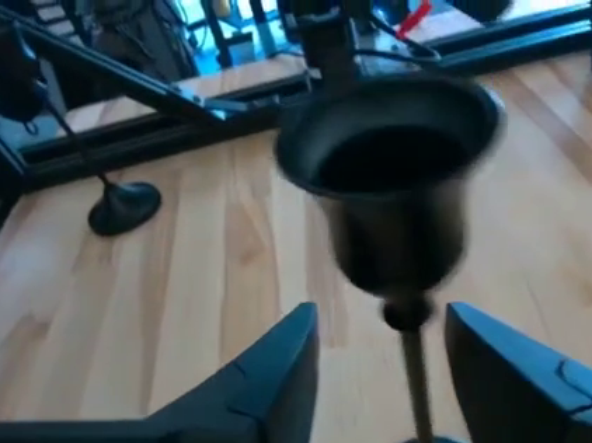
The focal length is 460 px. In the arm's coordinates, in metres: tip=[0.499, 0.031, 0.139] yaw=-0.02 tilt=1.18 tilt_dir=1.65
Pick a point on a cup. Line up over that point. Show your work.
Cup: at (390, 154)
Spot straight below the gripper: (392, 325)
Error right in the image: about 0.008 m
Error up in the image: about -0.002 m
Image right, in the arm's axes = (cos(yaw), sin(yaw)) = (cos(-0.02), sin(-0.02)) = (1.000, -0.020)
Image up, in the arm's axes = (-sin(yaw), cos(yaw)) = (0.020, 1.000)
Move = error right * image right + error up * image up = 0.008 * (1.000, -0.020) + (-0.002) * (0.020, 1.000) = (0.008, -0.002) m
Target = tip + move = (0.499, 0.031) + (0.008, -0.002) = (0.507, 0.029) m
Distance to move = sqrt(0.008^2 + (-0.002)^2) = 0.008 m
Lined up before moving (within 0.02 m)? 0.008 < 0.02, so yes
